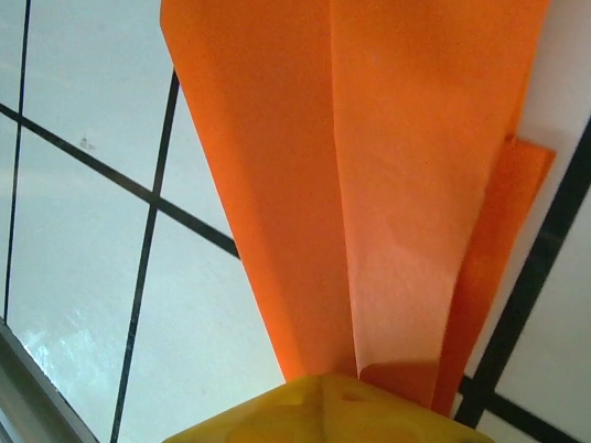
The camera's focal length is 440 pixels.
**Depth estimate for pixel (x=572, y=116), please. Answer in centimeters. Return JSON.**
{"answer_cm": 6.4}

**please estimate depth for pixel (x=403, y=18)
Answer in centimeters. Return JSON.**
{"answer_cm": 7.5}

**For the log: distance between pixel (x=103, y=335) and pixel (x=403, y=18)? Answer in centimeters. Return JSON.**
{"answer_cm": 13.9}

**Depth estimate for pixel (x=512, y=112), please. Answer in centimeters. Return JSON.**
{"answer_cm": 6.7}

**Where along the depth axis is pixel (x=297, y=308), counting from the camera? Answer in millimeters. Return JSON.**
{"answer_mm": 96}

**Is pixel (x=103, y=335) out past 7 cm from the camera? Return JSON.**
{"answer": true}

